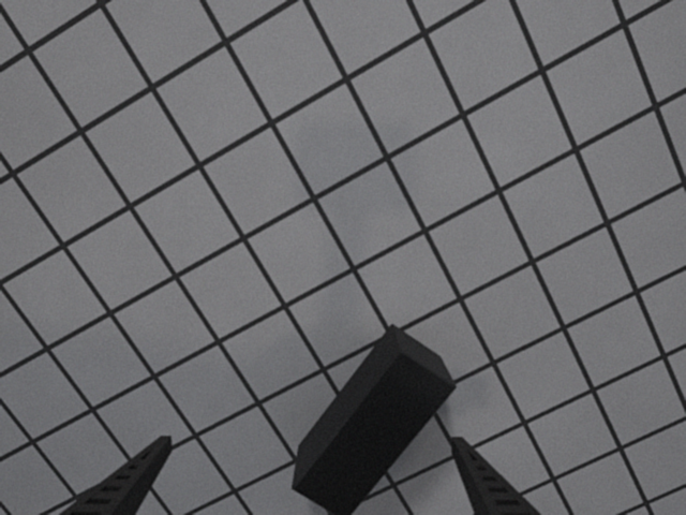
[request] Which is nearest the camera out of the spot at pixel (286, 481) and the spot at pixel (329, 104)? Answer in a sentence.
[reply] Of the spot at pixel (286, 481) and the spot at pixel (329, 104), the camera is closer to the spot at pixel (329, 104).
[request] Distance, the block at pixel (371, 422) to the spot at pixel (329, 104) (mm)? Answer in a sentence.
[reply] The vector from the block at pixel (371, 422) to the spot at pixel (329, 104) has a length of 146 mm.
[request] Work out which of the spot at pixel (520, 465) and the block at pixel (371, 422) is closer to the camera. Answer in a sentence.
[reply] Between the block at pixel (371, 422) and the spot at pixel (520, 465), the nearer to the camera turns out to be the block at pixel (371, 422).
